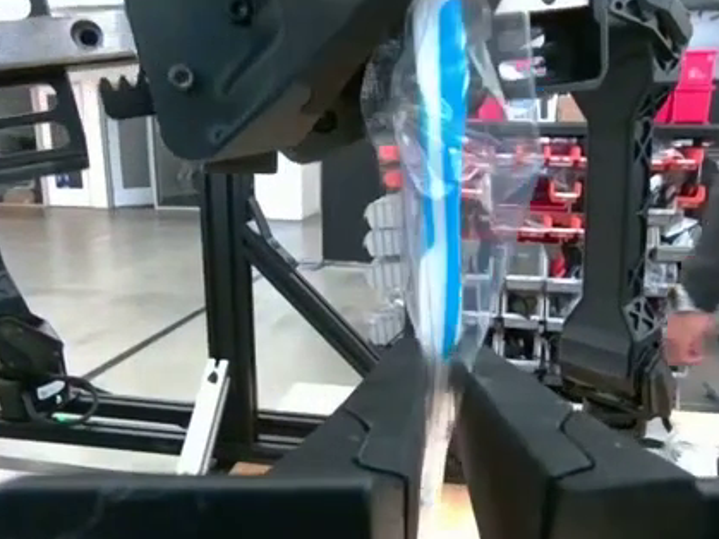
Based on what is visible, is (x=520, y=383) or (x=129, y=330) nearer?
(x=520, y=383)

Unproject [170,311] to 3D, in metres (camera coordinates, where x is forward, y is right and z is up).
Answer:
(3.595, -1.207, -0.269)

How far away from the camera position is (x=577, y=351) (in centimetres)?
48.8

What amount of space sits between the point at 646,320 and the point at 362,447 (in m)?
0.473

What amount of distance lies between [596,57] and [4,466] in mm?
2356

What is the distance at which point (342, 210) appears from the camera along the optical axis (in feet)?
12.989

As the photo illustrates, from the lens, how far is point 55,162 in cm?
13.6

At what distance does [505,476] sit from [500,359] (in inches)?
0.92

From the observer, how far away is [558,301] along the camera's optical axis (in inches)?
78.39

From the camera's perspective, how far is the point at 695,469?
0.478 m

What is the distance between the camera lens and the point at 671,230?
184.1 centimetres

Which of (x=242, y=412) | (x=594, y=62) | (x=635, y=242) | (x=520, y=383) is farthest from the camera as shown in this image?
(x=242, y=412)

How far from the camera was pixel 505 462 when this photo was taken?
71mm

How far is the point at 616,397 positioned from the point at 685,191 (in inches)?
65.85

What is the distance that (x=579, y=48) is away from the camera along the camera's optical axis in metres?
0.173

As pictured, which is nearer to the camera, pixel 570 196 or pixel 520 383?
pixel 520 383

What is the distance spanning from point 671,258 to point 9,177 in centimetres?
201.6

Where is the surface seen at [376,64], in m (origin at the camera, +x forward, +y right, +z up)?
(0.093, 0.003, 0.035)

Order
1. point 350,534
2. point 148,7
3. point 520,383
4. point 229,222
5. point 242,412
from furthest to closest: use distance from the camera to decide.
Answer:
point 242,412 > point 229,222 > point 148,7 > point 520,383 > point 350,534

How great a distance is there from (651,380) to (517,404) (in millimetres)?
468

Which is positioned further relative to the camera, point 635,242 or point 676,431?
point 676,431

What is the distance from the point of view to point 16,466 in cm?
197.4

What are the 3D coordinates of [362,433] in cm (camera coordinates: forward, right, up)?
(6.7, 0.1, -2.0)
